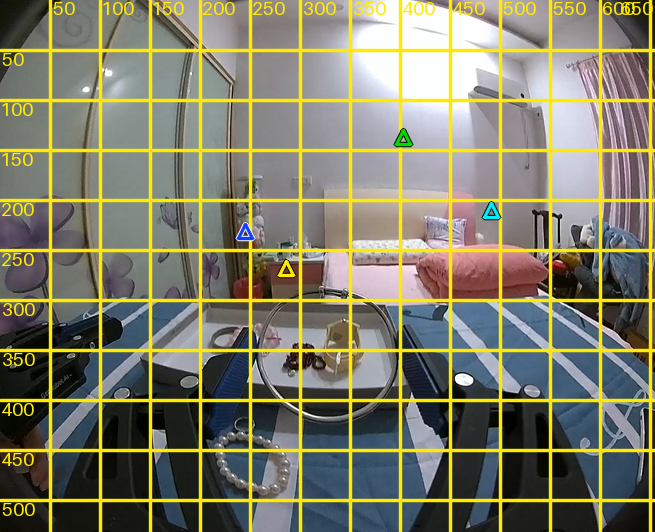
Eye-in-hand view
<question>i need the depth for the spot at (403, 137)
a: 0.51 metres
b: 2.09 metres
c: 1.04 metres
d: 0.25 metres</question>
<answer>b</answer>
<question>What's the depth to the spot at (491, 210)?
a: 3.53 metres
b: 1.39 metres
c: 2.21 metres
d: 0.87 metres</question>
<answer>c</answer>
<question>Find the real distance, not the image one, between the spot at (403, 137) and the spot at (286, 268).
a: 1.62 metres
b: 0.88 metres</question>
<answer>a</answer>
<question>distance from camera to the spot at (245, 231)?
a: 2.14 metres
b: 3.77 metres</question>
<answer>a</answer>
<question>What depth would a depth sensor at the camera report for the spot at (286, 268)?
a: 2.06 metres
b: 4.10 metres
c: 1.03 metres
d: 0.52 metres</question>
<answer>a</answer>
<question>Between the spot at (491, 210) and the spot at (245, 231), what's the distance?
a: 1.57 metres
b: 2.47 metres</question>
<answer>b</answer>
